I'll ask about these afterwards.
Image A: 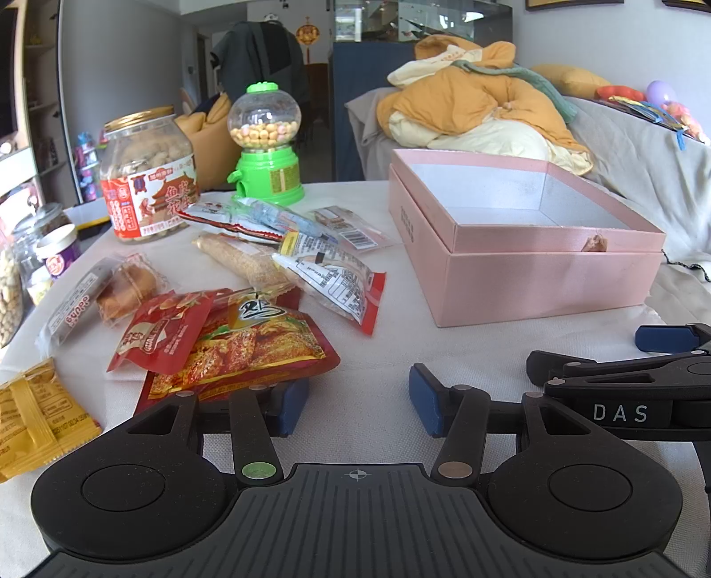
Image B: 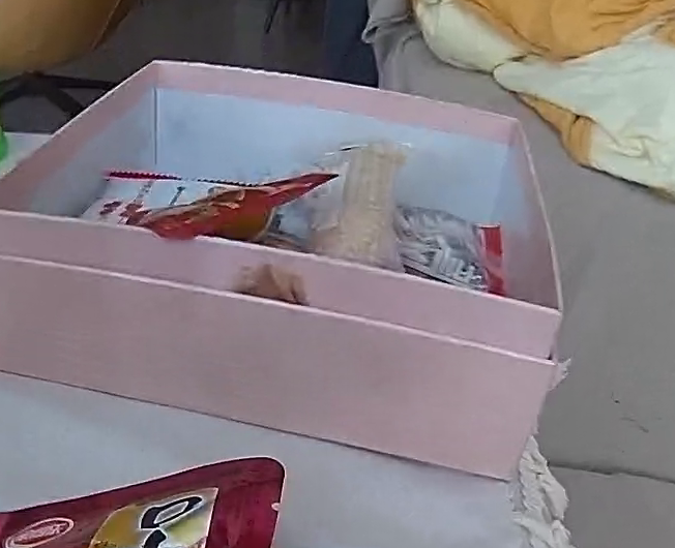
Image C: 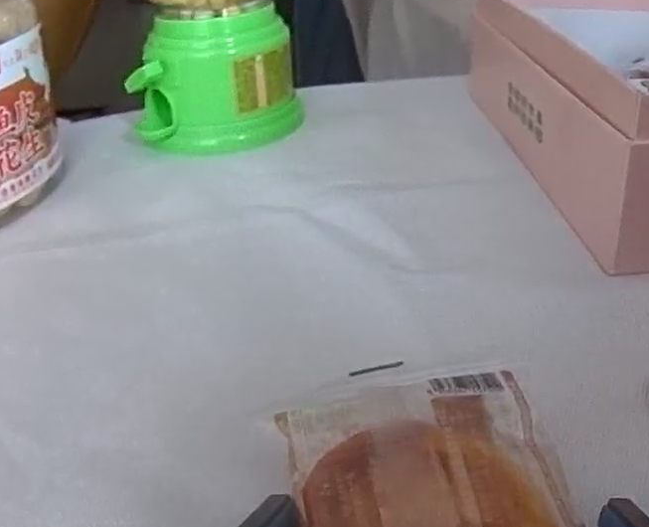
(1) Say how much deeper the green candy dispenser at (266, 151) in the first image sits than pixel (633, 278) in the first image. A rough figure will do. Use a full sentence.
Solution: Behind pixel (633, 278) in the first image, at a greater camera distance, sits the green candy dispenser at (266, 151) in the first image, by 155 mm.
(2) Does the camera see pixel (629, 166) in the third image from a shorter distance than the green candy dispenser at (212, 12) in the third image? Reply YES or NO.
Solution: YES
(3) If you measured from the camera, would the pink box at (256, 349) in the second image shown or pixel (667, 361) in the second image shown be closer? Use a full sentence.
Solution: Comparing how far the pink box at (256, 349) in the second image shown and pixel (667, 361) in the second image shown are from the camera, the nearer is the pink box at (256, 349) in the second image shown.
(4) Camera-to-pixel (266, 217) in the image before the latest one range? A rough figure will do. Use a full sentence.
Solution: By my estimate, pixel (266, 217) in the image before the latest one is 253 mm from the camera.
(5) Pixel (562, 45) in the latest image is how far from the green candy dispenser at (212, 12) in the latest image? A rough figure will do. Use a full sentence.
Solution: Measured in 3D, the distance from the green candy dispenser at (212, 12) in the latest image to pixel (562, 45) in the latest image is 165 mm.
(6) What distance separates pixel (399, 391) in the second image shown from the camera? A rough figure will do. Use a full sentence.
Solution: The camera sees pixel (399, 391) in the second image shown at a depth of 240 mm.
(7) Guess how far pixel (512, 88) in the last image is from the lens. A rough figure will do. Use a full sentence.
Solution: The range from the camera to pixel (512, 88) in the last image is 323 mm.
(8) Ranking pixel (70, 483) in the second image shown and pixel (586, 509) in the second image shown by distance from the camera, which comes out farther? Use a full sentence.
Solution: Seen from the camera, of pixel (70, 483) in the second image shown and pixel (586, 509) in the second image shown the further one is pixel (586, 509) in the second image shown.
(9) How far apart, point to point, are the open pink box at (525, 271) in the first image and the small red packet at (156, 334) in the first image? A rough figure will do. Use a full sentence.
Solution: The open pink box at (525, 271) in the first image and the small red packet at (156, 334) in the first image sit about 209 mm from each other.
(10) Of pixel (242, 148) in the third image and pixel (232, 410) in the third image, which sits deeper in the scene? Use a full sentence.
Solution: Of pixel (242, 148) in the third image and pixel (232, 410) in the third image, the one with the larger depth is pixel (242, 148) in the third image.
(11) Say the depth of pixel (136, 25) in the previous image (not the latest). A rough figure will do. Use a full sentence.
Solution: The camera depth at pixel (136, 25) in the previous image (not the latest) is 2778 mm.
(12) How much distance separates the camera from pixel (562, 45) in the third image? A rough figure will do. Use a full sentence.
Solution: By my estimate, pixel (562, 45) in the third image is 265 mm from the camera.
